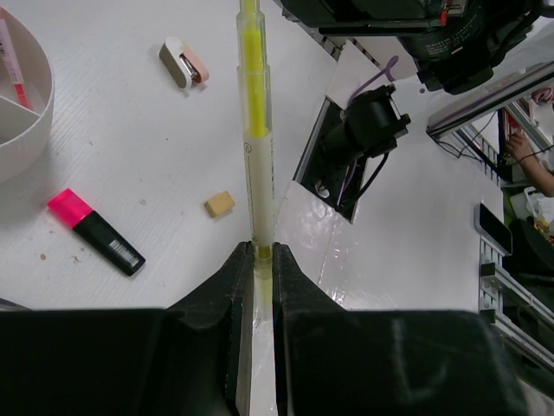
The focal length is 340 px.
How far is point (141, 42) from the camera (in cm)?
43.6
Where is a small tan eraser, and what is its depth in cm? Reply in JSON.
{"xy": [222, 203], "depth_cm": 42.3}
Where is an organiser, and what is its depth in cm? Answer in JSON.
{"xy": [26, 127], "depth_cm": 26.7}
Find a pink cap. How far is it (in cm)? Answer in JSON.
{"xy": [70, 208], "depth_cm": 32.4}
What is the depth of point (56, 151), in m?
0.344
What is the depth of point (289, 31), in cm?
62.1
